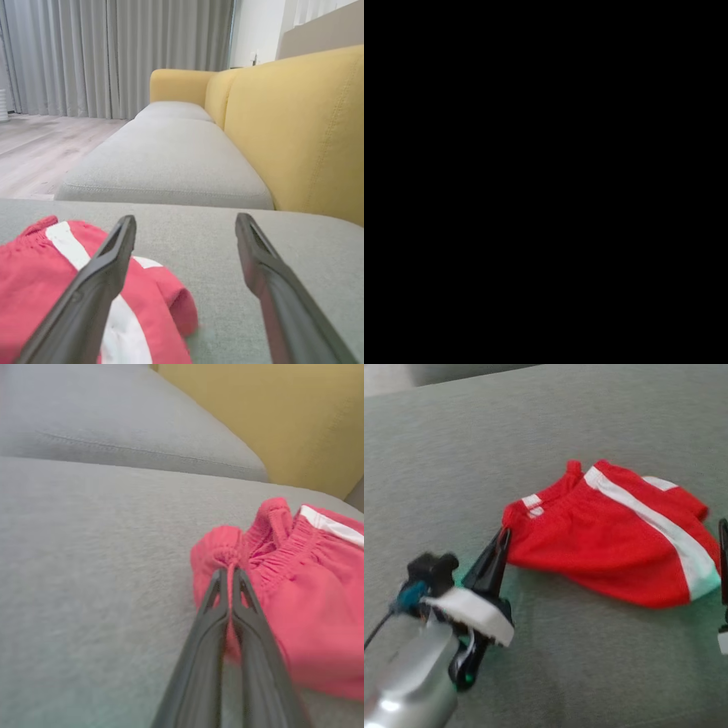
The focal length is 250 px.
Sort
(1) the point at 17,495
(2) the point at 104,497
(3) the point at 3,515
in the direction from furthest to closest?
(2) the point at 104,497 > (1) the point at 17,495 > (3) the point at 3,515

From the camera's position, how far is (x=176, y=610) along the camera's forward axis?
160 millimetres

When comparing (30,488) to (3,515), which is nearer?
(3,515)

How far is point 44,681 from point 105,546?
97mm

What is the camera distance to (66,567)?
16.8 centimetres

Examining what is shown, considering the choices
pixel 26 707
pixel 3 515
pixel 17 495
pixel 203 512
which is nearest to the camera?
pixel 26 707

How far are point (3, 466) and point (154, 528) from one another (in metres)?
0.148

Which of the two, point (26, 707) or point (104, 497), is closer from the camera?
point (26, 707)

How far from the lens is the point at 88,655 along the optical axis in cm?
12.7

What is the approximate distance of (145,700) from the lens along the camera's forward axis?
11.7cm

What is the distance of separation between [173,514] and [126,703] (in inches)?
7.00

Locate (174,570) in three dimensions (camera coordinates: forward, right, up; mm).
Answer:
(190, -5, -18)

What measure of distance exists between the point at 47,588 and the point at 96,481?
0.151m

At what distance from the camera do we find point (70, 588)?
155 mm

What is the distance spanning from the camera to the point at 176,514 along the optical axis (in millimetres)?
261

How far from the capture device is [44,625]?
0.439ft

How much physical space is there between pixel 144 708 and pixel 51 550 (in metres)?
0.115

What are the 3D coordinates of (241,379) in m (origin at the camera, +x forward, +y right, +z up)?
(0.692, 0.167, 0.475)

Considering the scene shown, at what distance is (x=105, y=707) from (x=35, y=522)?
5.50 inches

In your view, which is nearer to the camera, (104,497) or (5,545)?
(5,545)

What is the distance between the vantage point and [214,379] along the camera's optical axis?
0.776 m

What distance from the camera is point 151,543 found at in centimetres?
20.9

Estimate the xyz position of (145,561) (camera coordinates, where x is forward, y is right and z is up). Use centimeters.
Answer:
(19.0, -2.6, -1.1)
